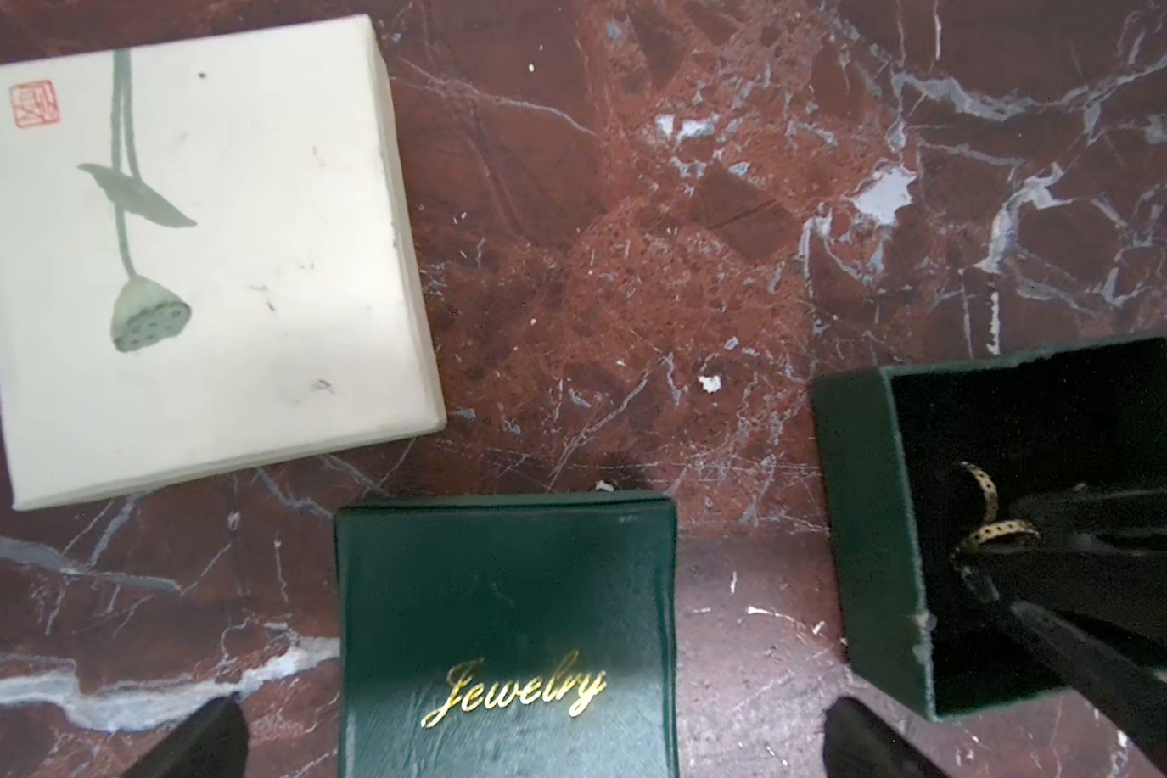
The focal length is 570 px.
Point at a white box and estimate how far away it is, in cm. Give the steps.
Location: (246, 355)
Endpoints: (165, 44), (231, 469)
Span in the image = sqrt((231 - 165)^2 + (469 - 44)^2) = 430 px
Physical span ≈ 8.6 cm
Distance from the camera = focal length * physical span / span in the image = 570 * 8.6 / 430 = 11.4 cm
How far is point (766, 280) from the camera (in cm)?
17.1
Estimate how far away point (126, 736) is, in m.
0.150
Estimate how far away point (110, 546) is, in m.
0.152
